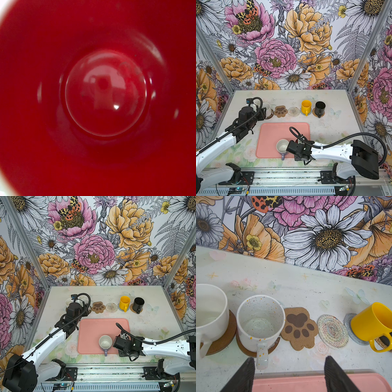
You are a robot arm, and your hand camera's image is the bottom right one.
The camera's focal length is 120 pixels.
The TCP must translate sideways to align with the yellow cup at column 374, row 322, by 23.0 centimetres to the right.
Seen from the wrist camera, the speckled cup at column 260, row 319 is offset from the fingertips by 7.5 centimetres to the left.
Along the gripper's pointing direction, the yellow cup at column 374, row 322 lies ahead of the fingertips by 19.2 centimetres.
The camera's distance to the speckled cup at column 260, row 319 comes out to 30.7 centimetres.
